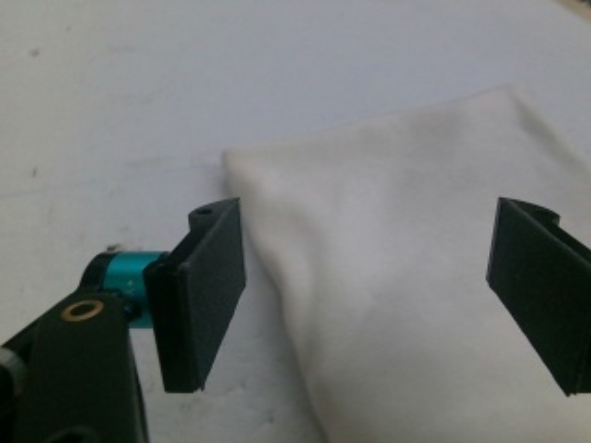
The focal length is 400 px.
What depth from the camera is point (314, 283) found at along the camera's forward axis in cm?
16.3

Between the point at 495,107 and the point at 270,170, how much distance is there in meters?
0.176

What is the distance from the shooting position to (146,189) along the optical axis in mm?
186

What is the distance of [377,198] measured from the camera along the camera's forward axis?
0.651 ft

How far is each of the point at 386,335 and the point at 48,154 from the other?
0.560 feet

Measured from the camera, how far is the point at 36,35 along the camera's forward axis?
10.04 inches

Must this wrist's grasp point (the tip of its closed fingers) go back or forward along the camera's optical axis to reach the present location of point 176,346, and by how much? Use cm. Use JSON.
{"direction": "back", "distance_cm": 3.4}

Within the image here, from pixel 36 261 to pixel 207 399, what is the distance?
0.085 meters

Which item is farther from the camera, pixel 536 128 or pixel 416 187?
pixel 536 128

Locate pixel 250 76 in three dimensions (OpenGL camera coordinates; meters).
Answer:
(-0.028, 0.091, -0.255)

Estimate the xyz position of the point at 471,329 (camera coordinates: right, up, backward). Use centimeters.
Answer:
(7.2, -4.4, -15.7)

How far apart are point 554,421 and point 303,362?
0.094 m

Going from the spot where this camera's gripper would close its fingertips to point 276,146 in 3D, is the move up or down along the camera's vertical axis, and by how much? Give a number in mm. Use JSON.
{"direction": "up", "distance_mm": 42}

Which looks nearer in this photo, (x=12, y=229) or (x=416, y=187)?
(x=12, y=229)

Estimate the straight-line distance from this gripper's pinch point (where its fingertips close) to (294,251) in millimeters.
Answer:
67

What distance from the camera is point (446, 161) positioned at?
0.734ft

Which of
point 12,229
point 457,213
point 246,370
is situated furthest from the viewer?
point 457,213

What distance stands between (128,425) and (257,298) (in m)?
0.109

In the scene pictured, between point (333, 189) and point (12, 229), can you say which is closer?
point (12, 229)

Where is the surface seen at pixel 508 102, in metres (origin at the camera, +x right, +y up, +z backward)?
(0.155, 0.087, -0.277)

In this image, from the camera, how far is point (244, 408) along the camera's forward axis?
131 millimetres

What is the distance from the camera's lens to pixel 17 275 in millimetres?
153

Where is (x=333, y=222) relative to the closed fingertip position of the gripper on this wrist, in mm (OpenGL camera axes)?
(-2, 1, -75)

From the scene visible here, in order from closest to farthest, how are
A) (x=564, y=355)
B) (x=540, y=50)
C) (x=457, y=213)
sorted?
(x=564, y=355) < (x=457, y=213) < (x=540, y=50)

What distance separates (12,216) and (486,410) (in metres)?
0.196

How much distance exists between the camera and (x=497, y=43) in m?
0.340

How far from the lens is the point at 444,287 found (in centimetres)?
16.9
